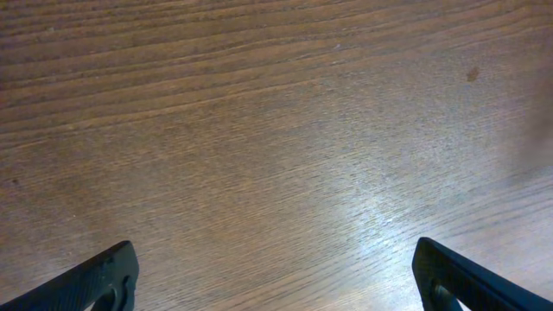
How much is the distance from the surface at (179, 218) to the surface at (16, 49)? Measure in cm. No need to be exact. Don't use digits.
eleven centimetres
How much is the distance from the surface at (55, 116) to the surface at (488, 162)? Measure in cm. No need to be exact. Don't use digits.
thirty centimetres
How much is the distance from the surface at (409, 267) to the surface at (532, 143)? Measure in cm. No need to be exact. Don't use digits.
fifteen centimetres
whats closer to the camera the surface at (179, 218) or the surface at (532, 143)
the surface at (179, 218)
